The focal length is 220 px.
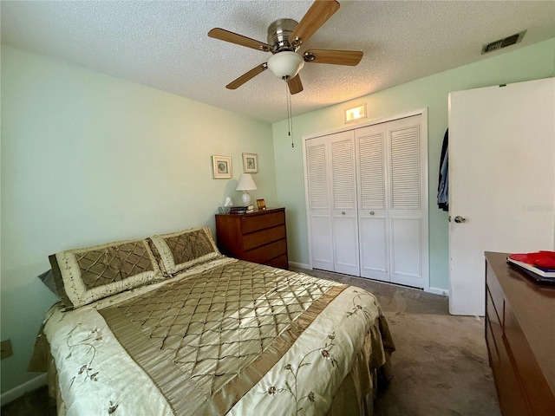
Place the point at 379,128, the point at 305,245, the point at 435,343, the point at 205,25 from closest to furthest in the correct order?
the point at 205,25, the point at 435,343, the point at 379,128, the point at 305,245

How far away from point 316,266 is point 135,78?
10.5ft

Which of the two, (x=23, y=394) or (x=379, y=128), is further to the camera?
(x=379, y=128)

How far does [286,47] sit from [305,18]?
1.12ft

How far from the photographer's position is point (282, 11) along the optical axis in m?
1.36

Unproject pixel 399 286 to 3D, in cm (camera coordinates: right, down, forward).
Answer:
(150, 97, 273)

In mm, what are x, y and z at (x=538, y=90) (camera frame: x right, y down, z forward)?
(2025, -910, 1715)

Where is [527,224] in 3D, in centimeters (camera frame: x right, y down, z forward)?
(203, 14, 180)

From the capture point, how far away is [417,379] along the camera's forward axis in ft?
4.70

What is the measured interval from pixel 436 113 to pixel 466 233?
1283mm

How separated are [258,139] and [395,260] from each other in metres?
2.54

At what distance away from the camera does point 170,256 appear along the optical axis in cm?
194

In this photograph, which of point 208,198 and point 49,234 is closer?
point 49,234

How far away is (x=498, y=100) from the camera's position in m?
1.83

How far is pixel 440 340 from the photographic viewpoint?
1.78 meters

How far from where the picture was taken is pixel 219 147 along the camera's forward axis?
9.39 ft

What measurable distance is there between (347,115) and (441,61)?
3.51 feet

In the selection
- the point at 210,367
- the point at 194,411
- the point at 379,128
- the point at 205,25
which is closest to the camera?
the point at 194,411

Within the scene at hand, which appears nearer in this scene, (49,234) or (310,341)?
(310,341)

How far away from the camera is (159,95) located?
7.51 ft

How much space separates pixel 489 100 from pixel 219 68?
7.56 feet

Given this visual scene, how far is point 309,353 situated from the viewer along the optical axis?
90 centimetres

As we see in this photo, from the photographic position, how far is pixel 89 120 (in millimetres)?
1851
